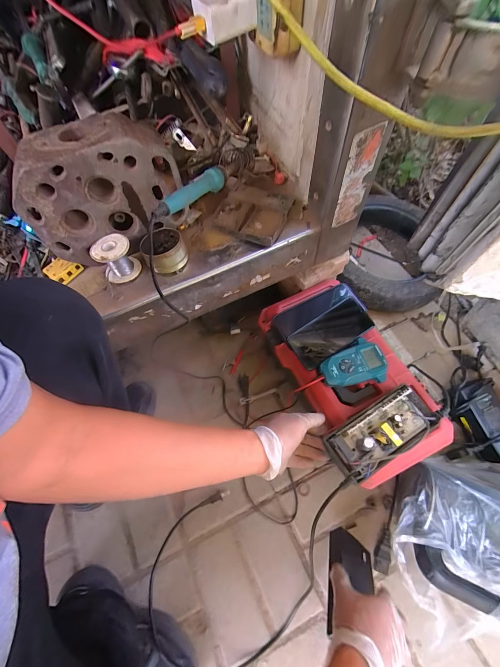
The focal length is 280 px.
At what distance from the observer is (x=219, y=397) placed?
2.150 ft

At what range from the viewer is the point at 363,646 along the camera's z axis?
0.285 m

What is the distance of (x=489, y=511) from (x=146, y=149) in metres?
0.702

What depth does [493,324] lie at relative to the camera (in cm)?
61.3

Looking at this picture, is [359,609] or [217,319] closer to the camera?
[359,609]

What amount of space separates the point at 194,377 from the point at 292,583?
449mm

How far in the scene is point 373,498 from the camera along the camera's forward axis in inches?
21.59

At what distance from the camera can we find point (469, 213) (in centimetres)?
30.4

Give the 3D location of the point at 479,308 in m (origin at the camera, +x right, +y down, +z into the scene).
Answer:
(0.526, -0.058, 0.641)

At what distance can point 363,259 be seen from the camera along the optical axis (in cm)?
80.9

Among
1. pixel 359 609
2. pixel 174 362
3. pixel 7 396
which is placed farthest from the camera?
pixel 174 362

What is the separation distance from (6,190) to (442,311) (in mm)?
967

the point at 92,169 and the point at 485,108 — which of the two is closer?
the point at 485,108

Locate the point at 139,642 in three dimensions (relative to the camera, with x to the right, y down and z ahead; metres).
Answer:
(-0.174, 0.486, 0.428)

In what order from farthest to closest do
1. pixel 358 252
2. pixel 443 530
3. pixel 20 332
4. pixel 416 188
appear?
pixel 416 188 > pixel 358 252 > pixel 443 530 > pixel 20 332

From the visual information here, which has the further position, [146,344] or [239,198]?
[146,344]

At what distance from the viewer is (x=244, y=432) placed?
363mm

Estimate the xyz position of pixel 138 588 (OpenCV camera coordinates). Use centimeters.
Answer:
(-20.8, 47.3, 50.5)

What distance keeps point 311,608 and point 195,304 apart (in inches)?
22.57

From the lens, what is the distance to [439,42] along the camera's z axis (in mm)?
257

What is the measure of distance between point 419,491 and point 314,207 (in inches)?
19.39

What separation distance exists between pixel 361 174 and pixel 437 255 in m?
0.155

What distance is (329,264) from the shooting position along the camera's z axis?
1.836 ft
